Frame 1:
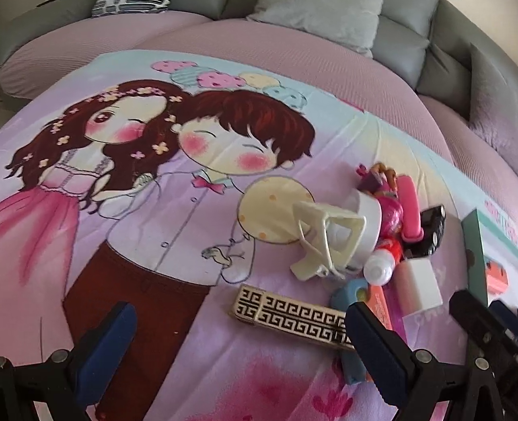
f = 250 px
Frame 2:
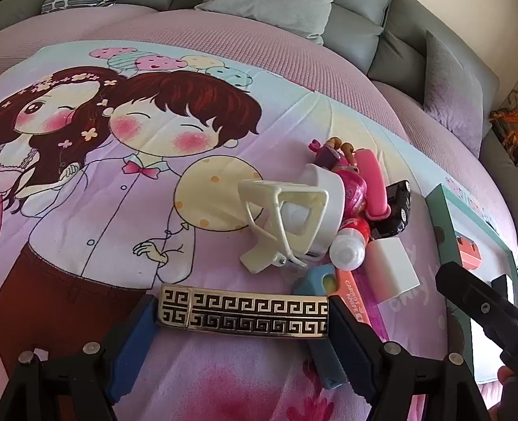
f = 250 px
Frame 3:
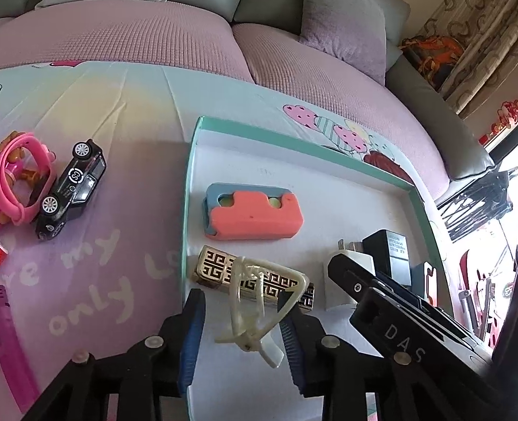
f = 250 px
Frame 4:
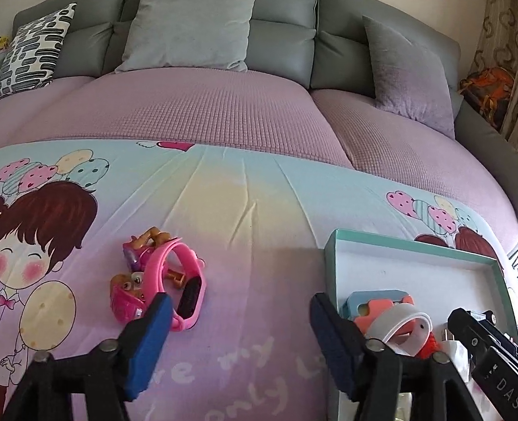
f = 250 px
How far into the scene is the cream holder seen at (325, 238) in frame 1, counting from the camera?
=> Around 0.130 meters.
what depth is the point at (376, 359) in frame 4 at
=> Its depth is about 0.065 meters.
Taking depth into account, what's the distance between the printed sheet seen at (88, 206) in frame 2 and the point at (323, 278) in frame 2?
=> Somewhere around 0.144 meters.
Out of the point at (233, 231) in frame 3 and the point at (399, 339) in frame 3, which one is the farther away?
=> The point at (233, 231) in frame 3 lies farther out.
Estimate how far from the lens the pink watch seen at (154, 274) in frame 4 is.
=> Roughly 0.142 meters from the viewpoint.
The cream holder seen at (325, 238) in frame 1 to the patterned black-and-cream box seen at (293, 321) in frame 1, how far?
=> Close to 0.048 meters.
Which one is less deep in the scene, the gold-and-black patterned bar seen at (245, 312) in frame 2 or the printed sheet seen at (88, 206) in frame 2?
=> That's the gold-and-black patterned bar.
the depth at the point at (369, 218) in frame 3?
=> The camera is 0.253 meters from the point at (369, 218) in frame 3.
